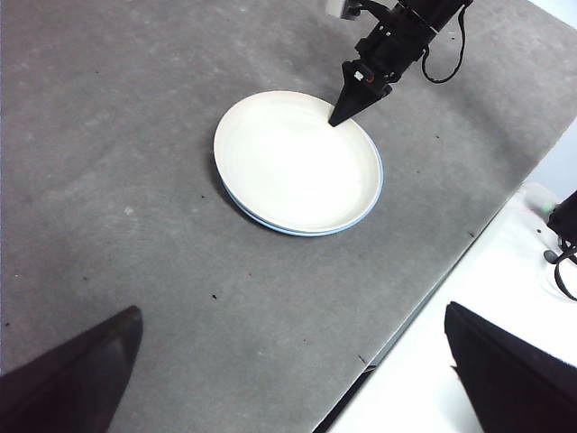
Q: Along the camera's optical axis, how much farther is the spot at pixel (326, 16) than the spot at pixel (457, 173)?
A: Approx. 6 inches.
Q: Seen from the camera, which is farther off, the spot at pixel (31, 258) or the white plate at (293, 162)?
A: The white plate at (293, 162).
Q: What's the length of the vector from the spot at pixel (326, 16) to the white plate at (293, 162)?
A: Approx. 14 inches.
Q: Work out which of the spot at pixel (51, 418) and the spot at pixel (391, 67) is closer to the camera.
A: The spot at pixel (51, 418).
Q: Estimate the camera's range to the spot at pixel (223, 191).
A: Approx. 19 inches.
